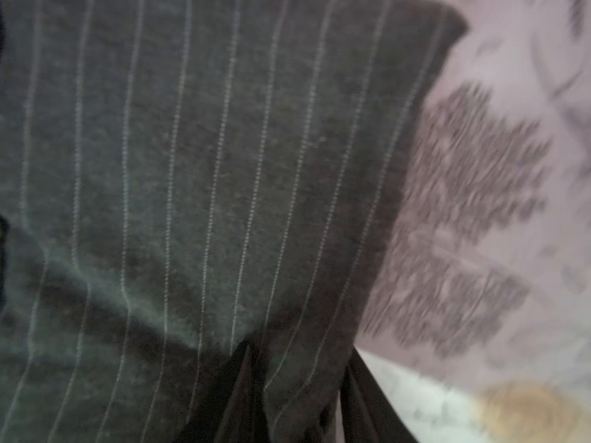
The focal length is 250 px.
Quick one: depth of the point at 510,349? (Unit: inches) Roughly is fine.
About 4 inches.
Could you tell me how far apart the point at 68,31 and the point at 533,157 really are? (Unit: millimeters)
About 143 millimeters.
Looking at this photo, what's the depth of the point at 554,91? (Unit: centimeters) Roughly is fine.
About 8 centimeters.
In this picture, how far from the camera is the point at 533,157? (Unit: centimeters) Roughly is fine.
About 8 centimeters.
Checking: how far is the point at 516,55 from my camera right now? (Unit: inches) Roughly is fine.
About 3 inches.
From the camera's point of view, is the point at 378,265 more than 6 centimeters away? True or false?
True.
